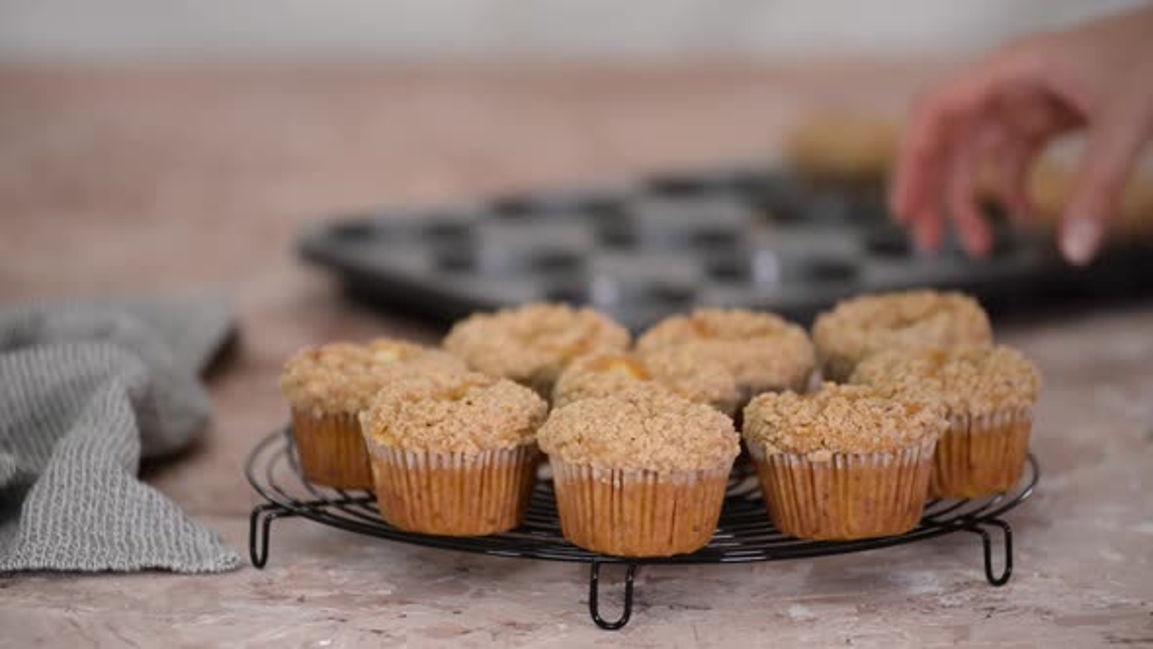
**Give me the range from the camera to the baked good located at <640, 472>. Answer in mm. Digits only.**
812

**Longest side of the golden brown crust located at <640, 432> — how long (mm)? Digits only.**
69

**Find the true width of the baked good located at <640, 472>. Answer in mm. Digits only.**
62

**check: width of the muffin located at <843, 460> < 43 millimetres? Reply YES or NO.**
NO

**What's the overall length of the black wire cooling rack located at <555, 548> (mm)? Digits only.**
281

